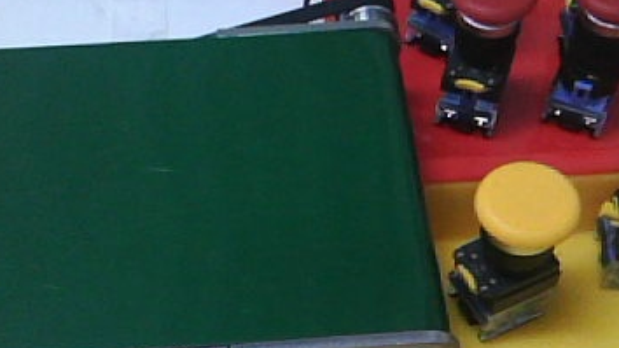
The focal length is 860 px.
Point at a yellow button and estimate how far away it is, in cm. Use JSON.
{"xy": [528, 208], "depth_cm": 30.9}
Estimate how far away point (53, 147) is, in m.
0.337
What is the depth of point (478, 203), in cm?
31.6
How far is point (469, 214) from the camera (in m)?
0.385
